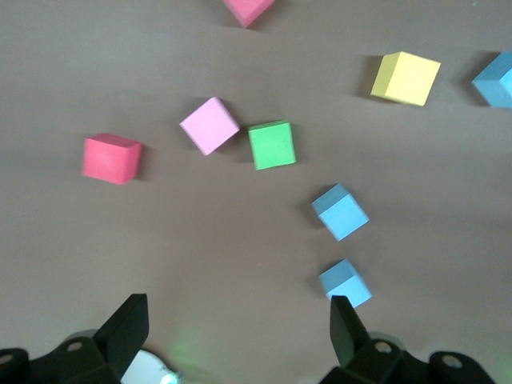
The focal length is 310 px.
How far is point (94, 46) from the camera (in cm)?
47.3
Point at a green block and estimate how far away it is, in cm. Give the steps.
Location: (270, 139)
Opposite edges: (268, 123), (276, 166)
Span in pixels = sqrt((276 - 268)**2 + (166 - 123)**2) = 44 px
Physical span ~ 6.5 cm
Distance from the camera = focal length * physical span / span in pixels = 310 * 6.5 / 44 = 45.8 cm
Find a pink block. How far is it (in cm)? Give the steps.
Location: (110, 155)
Opposite edges: (84, 151), (137, 165)
Span in pixels = sqrt((137 - 84)**2 + (165 - 151)**2) = 55 px
Physical span ~ 8.2 cm
Distance from the camera = focal length * physical span / span in pixels = 310 * 8.2 / 55 = 46.2 cm
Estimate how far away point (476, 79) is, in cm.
49.4
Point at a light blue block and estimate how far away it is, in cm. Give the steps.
Location: (337, 208)
Opposite edges: (325, 193), (353, 230)
Span in pixels = sqrt((353 - 325)**2 + (230 - 193)**2) = 46 px
Physical span ~ 7.9 cm
Distance from the camera = focal length * physical span / span in pixels = 310 * 7.9 / 46 = 53.2 cm
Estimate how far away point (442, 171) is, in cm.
55.1
